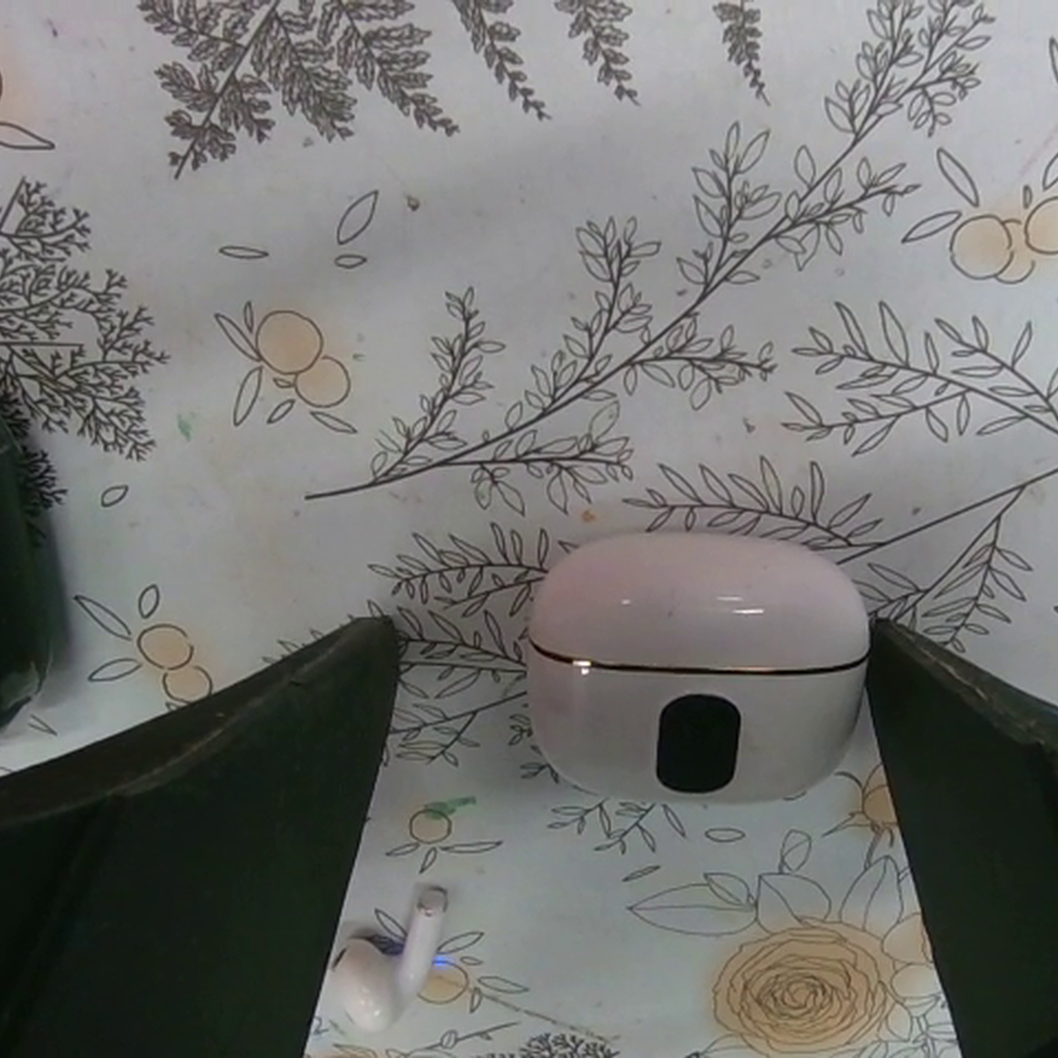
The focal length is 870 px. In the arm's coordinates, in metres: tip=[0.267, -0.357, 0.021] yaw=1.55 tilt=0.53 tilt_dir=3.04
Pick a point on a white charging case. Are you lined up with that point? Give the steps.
White charging case: pixel (697, 660)
Where the gripper would land: (631, 641)
Offset right in the image ≈ 0.009 m
Offset up in the image ≈ 0.007 m, after correcting for the viewing angle (in raw pixels, the point is below the landing spot)
Image right, in the arm's axes = (cos(yaw), sin(yaw)) = (cos(1.55), sin(1.55)) = (0.021, 1.000)
Image up, in the arm's axes = (-sin(yaw), cos(yaw)) = (-1.000, 0.021)
Move = offset right × image right + offset up × image up = 0.009 × (0.021, 1.000) + 0.007 × (-1.000, 0.021) = (-0.007, 0.009) m
Target = tip + move = (0.267, -0.357) + (-0.007, 0.009) = (0.260, -0.348) m
Distance to move = √((-0.007)² + 0.009²) = 0.011 m
Lined up (within 0.02 m)? 0.011 < 0.02, so yes
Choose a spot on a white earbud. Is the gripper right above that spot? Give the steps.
White earbud: pixel (375, 981)
Where the gripper would land: (631, 641)
Offset right in the image ≈ -0.051 m
Offset up in the image ≈ -0.074 m
Image right, in the arm's axes = (cos(yaw), sin(yaw)) = (cos(1.55), sin(1.55)) = (0.021, 1.000)
Image up, in the arm's axes = (-sin(yaw), cos(yaw)) = (-1.000, 0.021)
Move = offset right × image right + offset up × image up = -0.051 × (0.021, 1.000) + (-0.074) × (-1.000, 0.021) = (0.073, -0.053) m
Target = tip + move = (0.267, -0.357) + (0.073, -0.053) = (0.340, -0.410) m
Distance to move = √(0.073² + (-0.053)²) = 0.090 m
Lined up (within 0.02 m)? 0.090 ≥ 0.02, so no
